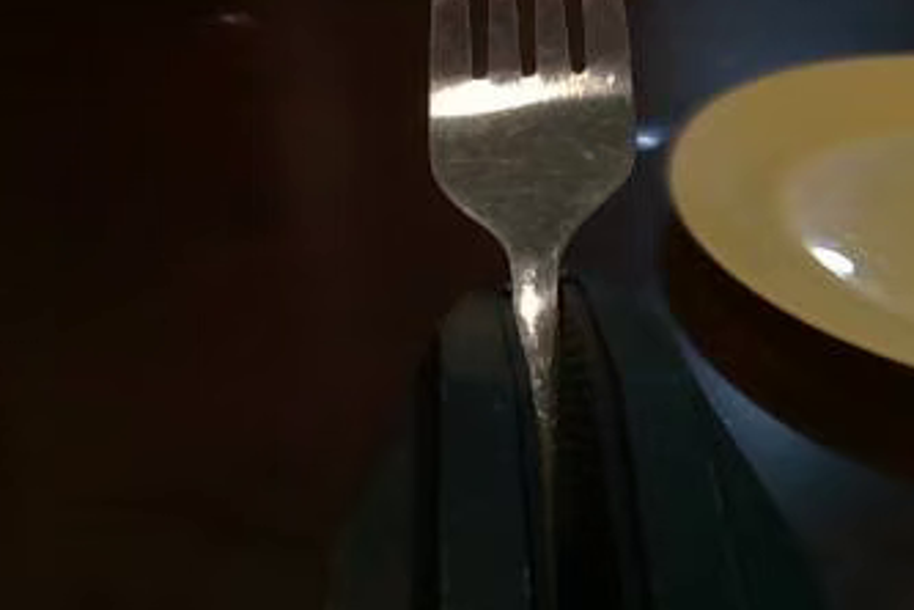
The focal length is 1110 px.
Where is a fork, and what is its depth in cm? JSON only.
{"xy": [531, 147], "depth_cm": 12.1}
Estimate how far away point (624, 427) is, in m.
0.08
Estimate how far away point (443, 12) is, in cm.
14.6
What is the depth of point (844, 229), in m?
0.36
